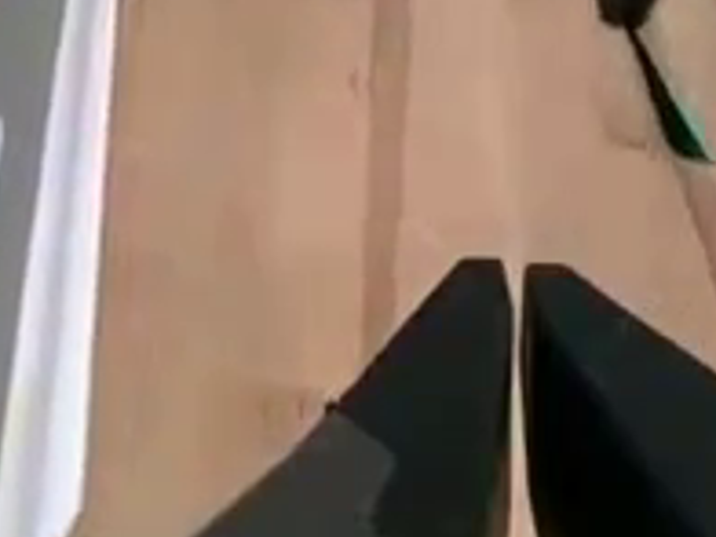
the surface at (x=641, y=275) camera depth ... 379 millimetres
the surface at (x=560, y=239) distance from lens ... 384 millimetres
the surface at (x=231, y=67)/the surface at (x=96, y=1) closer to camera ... The surface at (x=96, y=1)
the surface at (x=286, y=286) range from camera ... 342 millimetres
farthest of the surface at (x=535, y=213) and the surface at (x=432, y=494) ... The surface at (x=535, y=213)
